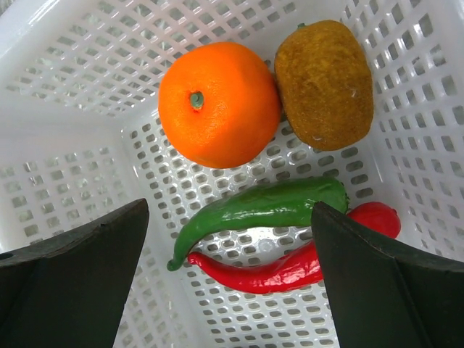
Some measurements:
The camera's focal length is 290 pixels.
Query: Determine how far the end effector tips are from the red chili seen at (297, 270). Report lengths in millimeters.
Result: 73
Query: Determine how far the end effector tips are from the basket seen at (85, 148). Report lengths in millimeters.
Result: 146
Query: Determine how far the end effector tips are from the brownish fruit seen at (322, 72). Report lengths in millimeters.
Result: 81
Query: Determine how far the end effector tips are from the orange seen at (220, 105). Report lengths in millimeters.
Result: 54
